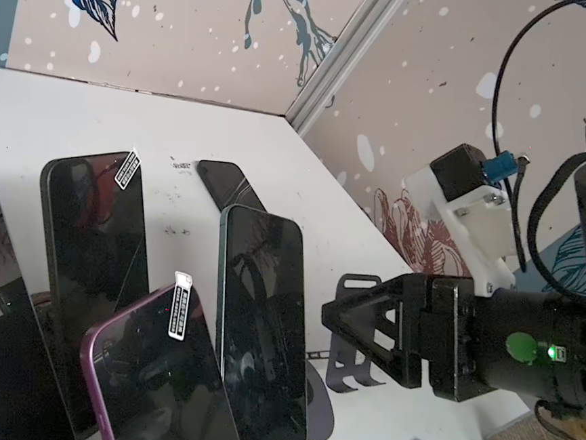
### Give me the depth of the surface at (267,67).
A. 120.1 centimetres
B. 36.5 centimetres
C. 54.3 centimetres
D. 80.7 centimetres
D

### Give me the depth of the surface at (438,104).
A. 79.5 centimetres
B. 54.6 centimetres
C. 37.4 centimetres
D. 115.8 centimetres
A

### Give me the depth of the surface at (124,333).
A. 18.4 centimetres
B. 141.7 centimetres
C. 36.4 centimetres
D. 71.8 centimetres
A

